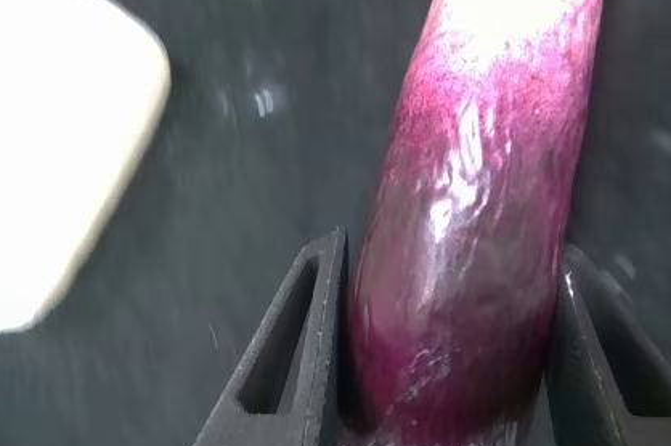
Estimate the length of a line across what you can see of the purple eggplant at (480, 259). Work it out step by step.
True size ≈ 4.5 cm
Endpoints: (363, 240), (557, 272)
Apparent size = √((557 − 363)² + (272 − 240)²) = 197 px
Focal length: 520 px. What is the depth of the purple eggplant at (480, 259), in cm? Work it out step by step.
Depth = focal length × true size / apparent size = 520 × 4.5 / 197 = 11.9 cm
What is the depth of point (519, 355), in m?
0.116
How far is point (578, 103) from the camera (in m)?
0.115
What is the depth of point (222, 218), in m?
0.140
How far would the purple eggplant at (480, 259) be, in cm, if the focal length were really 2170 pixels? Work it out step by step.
Depth = focal length × true size / apparent size = 2170 × 4.5 / 197 = 49.6 cm
